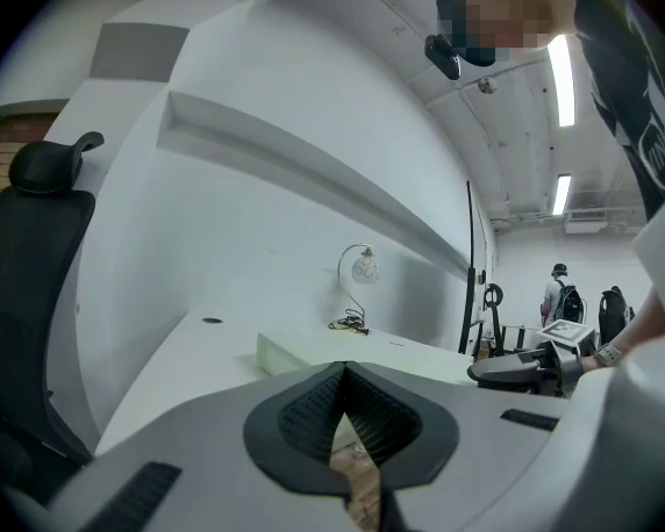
Please give distance of the surface at (392, 238) from the surface at (486, 196). No need to be exact. They're about 339 centimeters apart.
Need depth of the surface at (412, 165) from the camera. No need to be exact. Roughly 115 centimeters.
Give me the range from the camera to the surface at (486, 196). No need to be exact. Estimated at 274 centimeters.
The surface at (250, 166) is how far from the camera? No need to be exact. 68 centimeters from the camera.
Quick one: the surface at (392, 238) nearer the lens than the surface at (337, 220)? Write 1 for yes and 0 for no. 0
Distance of the surface at (317, 299) from the lens? No need to be exact. Maybe 84 centimeters.
